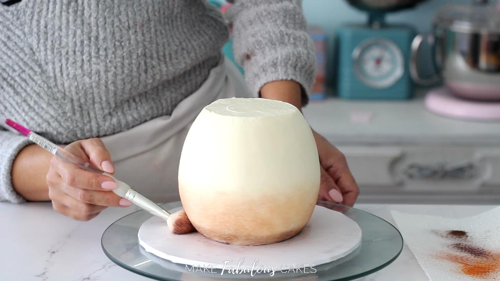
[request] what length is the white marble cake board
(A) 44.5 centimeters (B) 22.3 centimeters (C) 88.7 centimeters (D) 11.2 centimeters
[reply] B
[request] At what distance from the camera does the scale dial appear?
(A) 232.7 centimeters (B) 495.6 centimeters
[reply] A
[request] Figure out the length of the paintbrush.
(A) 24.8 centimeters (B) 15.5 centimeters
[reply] A
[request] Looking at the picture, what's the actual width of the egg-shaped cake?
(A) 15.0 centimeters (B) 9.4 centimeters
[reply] A
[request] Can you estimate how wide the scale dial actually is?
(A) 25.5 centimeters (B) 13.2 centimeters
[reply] B
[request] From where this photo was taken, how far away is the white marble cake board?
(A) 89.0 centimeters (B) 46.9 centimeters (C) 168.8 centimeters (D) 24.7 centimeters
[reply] A
